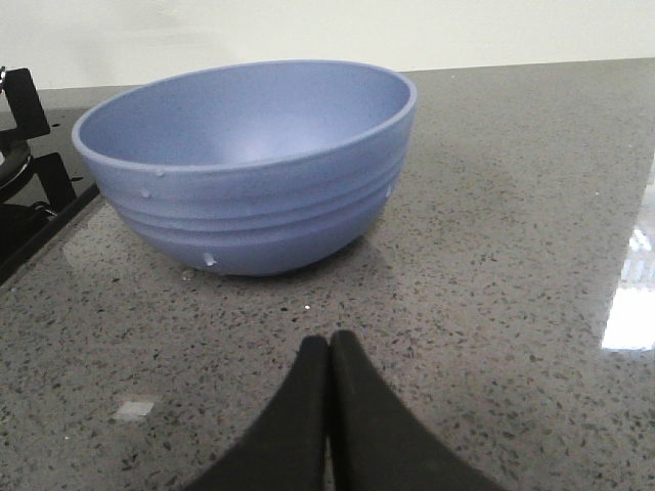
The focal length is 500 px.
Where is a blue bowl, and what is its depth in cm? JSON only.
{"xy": [247, 165], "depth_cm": 16.7}
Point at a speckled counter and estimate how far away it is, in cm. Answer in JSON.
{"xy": [491, 257], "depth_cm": 23.7}
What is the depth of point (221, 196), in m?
0.174
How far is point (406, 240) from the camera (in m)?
0.254
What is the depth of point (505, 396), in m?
0.169
